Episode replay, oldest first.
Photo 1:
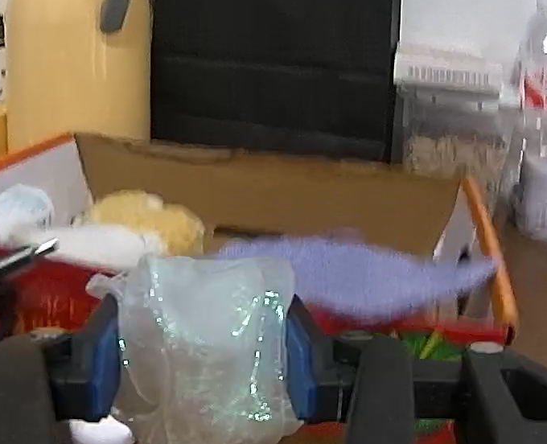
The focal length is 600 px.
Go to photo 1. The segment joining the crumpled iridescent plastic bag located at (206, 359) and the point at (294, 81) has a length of 478 mm.
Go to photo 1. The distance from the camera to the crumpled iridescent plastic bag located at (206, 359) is 126 mm.
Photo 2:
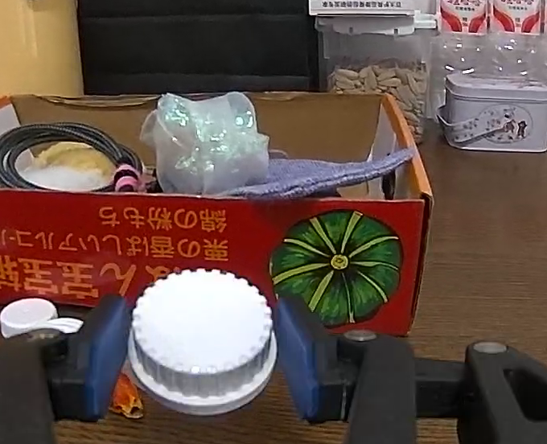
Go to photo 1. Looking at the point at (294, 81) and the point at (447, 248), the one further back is the point at (294, 81).
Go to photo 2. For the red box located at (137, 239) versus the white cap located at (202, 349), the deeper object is the red box.
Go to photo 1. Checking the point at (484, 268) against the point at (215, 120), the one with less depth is the point at (484, 268).
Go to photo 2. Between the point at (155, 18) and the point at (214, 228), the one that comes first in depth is the point at (214, 228).
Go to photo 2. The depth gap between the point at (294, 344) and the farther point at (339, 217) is 138 mm.
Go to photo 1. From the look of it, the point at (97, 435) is 236 mm from the camera.
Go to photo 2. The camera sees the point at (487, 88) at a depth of 536 mm.
